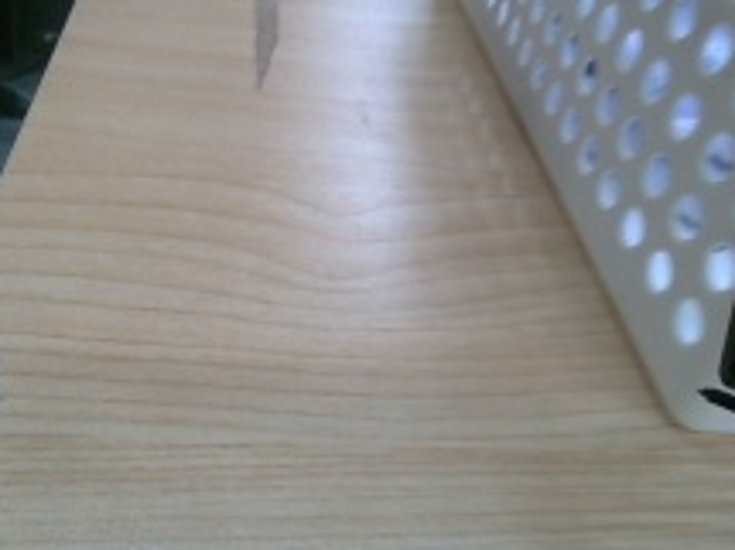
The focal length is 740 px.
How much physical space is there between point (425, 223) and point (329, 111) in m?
0.060

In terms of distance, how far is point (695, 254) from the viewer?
15.9cm

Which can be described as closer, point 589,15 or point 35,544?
point 35,544

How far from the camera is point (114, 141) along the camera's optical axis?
209 mm

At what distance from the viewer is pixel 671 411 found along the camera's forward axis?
0.169 m

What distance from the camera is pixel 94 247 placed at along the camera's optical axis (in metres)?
0.176

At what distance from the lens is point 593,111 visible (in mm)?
201

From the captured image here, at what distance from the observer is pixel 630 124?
7.18 inches

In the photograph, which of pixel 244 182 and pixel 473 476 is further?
pixel 244 182

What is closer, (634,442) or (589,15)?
(634,442)

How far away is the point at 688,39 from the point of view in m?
0.159

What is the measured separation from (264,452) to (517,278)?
0.278ft

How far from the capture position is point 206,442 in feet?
0.473

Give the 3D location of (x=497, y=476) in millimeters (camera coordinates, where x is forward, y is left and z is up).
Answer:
(152, -25, -39)

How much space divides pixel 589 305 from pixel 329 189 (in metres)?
0.075

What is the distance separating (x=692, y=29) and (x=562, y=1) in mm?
69

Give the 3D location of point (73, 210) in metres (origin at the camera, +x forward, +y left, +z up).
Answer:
(0.185, 0.076, 0.017)

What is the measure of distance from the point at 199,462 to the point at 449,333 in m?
0.067

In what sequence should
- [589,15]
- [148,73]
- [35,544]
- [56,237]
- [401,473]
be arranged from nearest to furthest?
1. [35,544]
2. [401,473]
3. [56,237]
4. [589,15]
5. [148,73]

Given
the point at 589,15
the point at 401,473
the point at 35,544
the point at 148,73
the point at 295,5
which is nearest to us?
the point at 35,544

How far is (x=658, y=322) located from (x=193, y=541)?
11.0cm

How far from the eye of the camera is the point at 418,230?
204 mm

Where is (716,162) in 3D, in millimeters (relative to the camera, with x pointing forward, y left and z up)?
(152, -67, 22)
